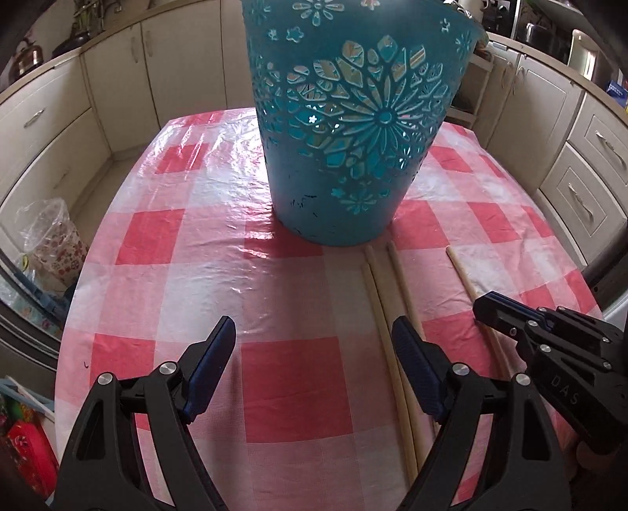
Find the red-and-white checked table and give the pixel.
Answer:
[196, 243]

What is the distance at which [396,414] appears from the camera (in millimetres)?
102

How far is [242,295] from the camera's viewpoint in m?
0.14

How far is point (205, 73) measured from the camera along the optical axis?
74.7 cm

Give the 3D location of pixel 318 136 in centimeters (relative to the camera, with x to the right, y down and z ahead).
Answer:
(0.3, -5.3, 9.9)

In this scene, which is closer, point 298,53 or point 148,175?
point 298,53

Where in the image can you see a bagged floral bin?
(51, 235)

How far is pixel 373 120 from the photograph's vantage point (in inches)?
3.43

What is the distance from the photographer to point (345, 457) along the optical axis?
0.289ft

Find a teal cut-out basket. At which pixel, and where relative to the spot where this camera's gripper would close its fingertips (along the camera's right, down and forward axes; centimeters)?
[352,129], offset (1.7, -8.8, -3.9)

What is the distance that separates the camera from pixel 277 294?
0.14 metres

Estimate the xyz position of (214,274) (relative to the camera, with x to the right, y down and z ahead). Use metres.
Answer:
(-0.063, 0.012, 0.146)

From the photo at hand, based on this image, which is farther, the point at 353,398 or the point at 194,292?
the point at 194,292

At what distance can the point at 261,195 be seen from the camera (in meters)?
0.19

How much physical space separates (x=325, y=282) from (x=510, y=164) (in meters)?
1.01

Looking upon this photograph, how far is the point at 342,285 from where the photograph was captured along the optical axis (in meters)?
0.15

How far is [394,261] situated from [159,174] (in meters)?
0.23

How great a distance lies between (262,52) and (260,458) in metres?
0.19

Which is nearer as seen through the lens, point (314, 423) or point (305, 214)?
point (314, 423)

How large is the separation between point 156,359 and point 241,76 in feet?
3.59
